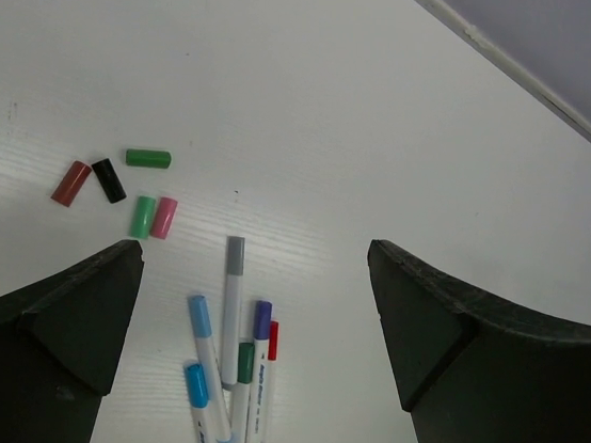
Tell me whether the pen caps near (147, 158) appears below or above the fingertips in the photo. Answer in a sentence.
The pen caps near (147, 158) appears above the fingertips in the photo.

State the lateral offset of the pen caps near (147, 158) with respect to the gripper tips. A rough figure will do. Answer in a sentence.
The sideways correction needed to align the end effector with the pen caps near (147, 158) is 8 cm to the left.

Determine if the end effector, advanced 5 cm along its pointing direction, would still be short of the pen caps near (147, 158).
Yes.

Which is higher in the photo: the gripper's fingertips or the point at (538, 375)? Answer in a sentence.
The gripper's fingertips are higher in the photo.

